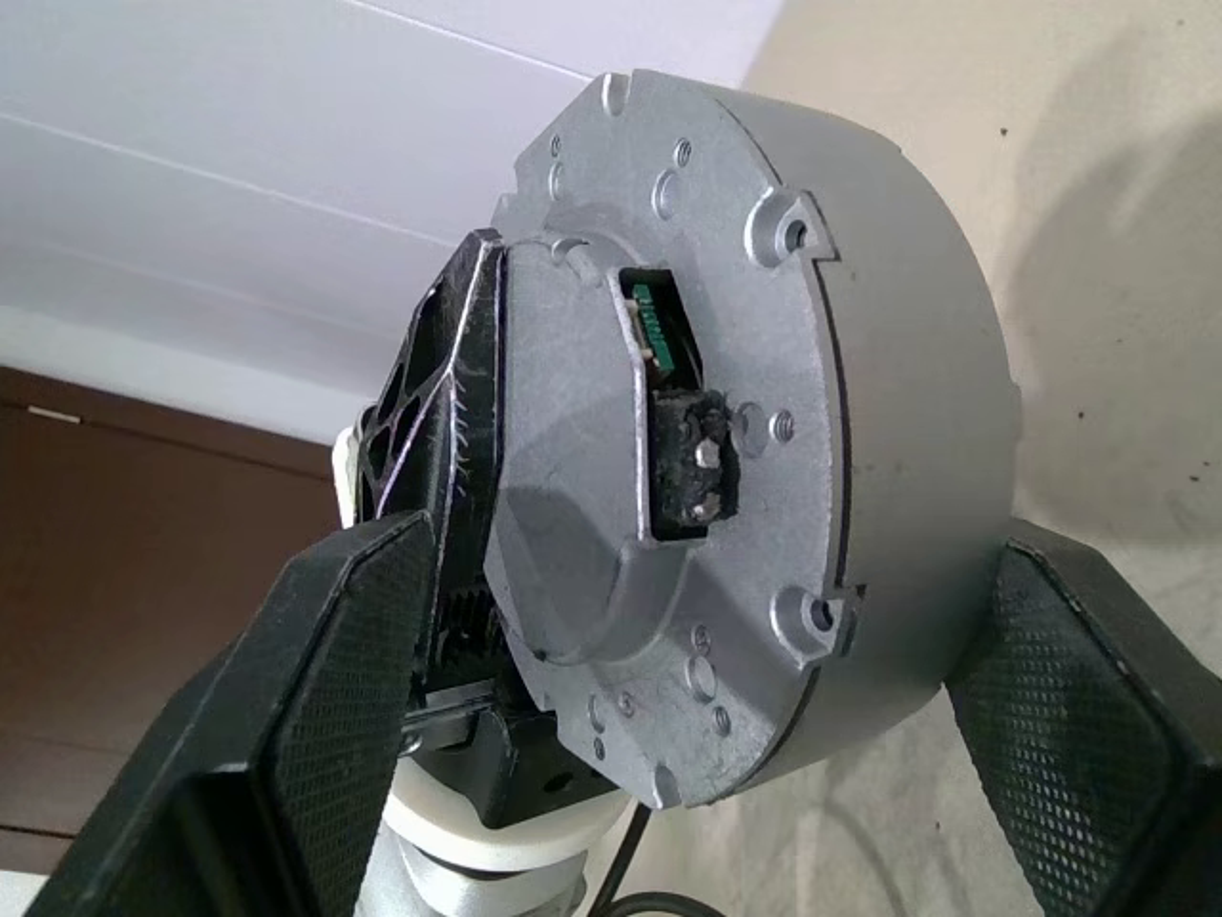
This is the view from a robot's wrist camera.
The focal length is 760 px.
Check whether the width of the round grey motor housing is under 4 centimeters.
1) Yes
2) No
2) No

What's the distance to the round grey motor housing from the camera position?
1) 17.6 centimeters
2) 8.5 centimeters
2) 8.5 centimeters

